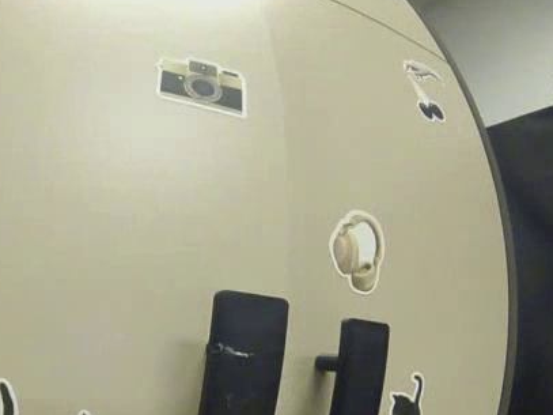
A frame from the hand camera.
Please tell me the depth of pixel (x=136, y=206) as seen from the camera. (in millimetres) About 194 millimetres
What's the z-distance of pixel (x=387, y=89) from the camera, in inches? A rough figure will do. About 14 inches
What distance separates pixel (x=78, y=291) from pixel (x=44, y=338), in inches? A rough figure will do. About 1 inch
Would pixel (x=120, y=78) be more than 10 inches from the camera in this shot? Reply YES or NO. NO
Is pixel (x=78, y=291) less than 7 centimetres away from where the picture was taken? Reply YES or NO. NO
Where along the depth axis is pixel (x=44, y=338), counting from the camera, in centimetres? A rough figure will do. About 15 centimetres
